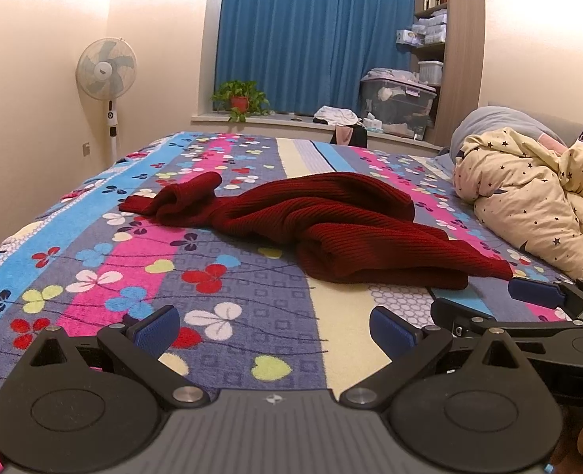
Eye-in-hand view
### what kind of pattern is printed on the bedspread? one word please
floral

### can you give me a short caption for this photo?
a robot gripper reaches over a bed with a crumpled piece of clothing lying on it.

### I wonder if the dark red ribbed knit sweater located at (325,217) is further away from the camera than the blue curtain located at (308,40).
No.

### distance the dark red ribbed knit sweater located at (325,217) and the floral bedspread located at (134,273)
1.0 feet.

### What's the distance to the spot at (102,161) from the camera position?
6.1 feet.

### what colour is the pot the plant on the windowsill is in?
red

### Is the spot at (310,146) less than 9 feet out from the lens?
Yes.

